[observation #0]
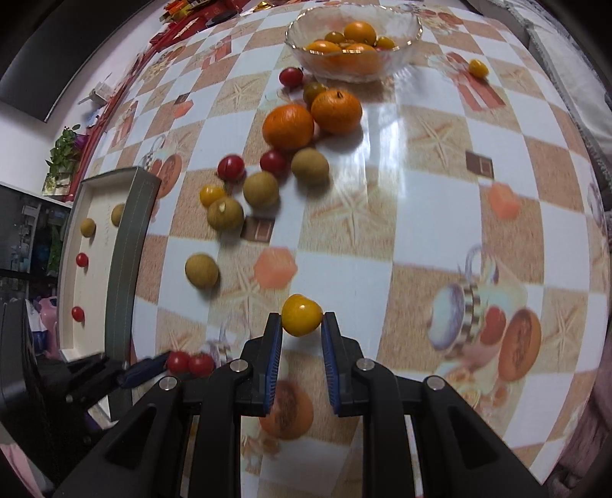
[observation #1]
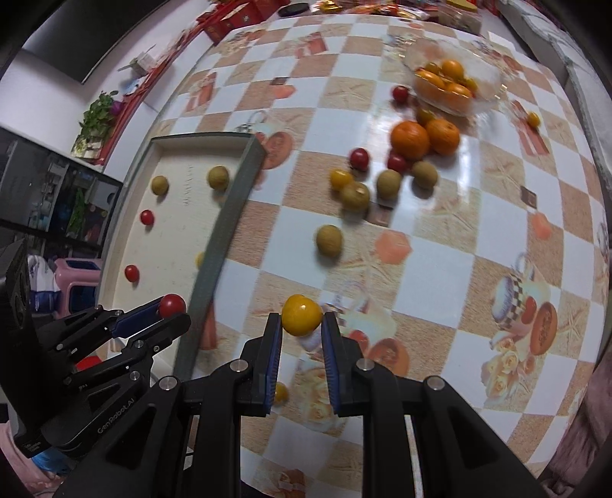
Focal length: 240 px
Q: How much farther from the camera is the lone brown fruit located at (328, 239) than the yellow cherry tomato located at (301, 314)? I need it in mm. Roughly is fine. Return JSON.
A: {"value_mm": 75}
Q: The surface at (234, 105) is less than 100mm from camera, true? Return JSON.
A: {"value": false}
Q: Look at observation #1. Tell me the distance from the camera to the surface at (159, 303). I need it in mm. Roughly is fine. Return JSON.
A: {"value_mm": 166}
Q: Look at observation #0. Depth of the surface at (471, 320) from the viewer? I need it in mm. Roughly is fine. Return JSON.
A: {"value_mm": 118}
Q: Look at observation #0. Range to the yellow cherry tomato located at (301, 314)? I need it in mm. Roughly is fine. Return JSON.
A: {"value_mm": 114}
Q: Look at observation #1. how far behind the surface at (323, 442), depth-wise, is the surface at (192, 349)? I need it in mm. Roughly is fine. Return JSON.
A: {"value_mm": 46}
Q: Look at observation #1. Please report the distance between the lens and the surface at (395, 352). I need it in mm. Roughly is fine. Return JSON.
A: {"value_mm": 177}
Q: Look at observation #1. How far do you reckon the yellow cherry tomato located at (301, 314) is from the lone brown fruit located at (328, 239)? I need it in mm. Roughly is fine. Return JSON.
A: {"value_mm": 89}
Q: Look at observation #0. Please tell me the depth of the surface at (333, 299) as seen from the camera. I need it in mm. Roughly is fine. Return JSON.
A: {"value_mm": 146}
